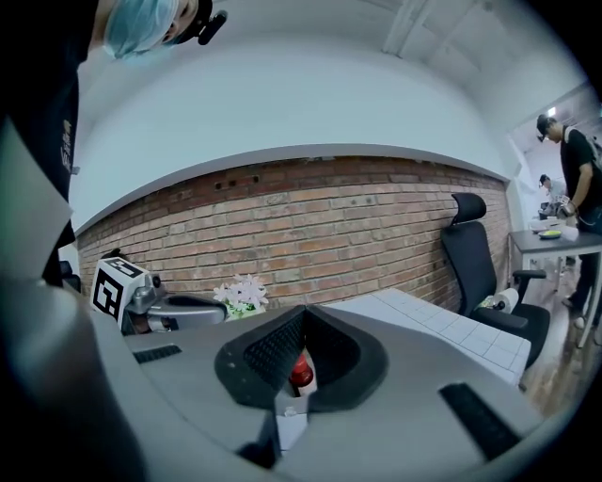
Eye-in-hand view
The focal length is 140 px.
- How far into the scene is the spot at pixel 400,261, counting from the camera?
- 65.1 centimeters
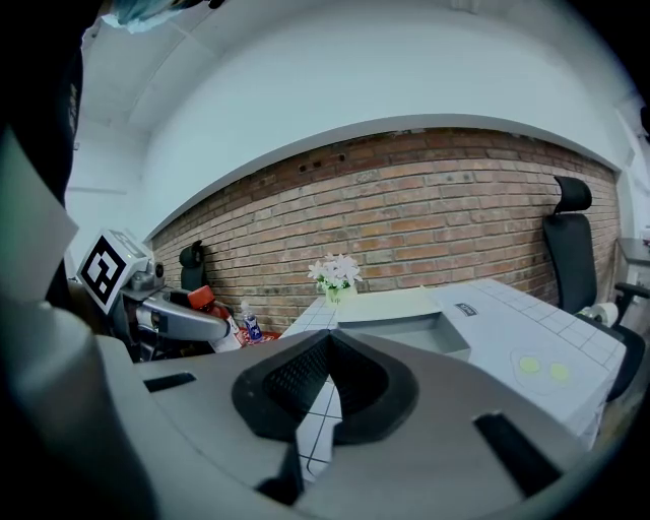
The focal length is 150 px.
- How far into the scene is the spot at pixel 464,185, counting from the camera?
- 49.5 centimeters
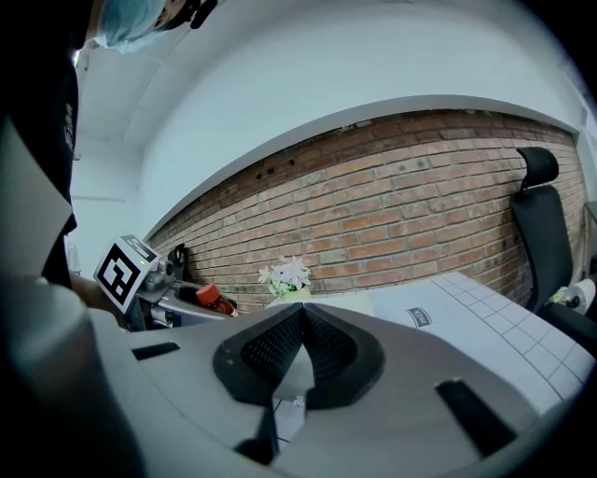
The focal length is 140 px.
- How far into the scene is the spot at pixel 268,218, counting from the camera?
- 69.5 centimeters
